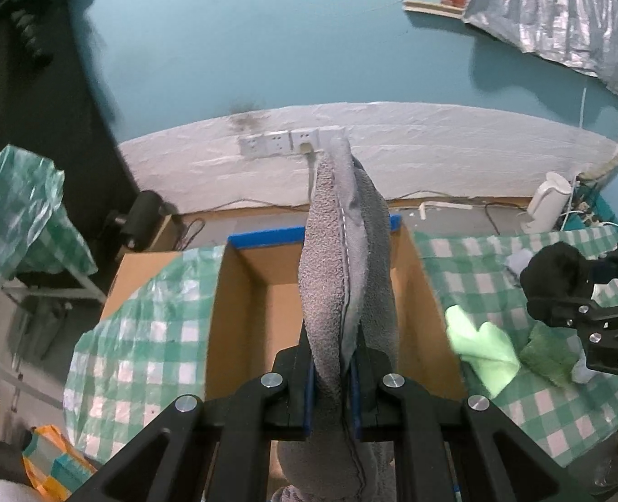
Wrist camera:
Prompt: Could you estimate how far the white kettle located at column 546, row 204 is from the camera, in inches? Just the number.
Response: 28.0

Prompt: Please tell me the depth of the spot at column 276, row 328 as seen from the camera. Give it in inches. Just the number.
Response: 14.8

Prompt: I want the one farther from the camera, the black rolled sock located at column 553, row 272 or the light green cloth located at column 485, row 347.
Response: light green cloth

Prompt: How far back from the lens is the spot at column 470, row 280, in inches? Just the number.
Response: 14.5

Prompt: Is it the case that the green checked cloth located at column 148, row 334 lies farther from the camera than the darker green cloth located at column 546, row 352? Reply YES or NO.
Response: YES.

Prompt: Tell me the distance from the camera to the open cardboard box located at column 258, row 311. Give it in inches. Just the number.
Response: 15.5

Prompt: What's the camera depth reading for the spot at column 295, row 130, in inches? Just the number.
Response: 31.8

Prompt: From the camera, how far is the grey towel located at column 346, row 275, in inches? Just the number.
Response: 3.4

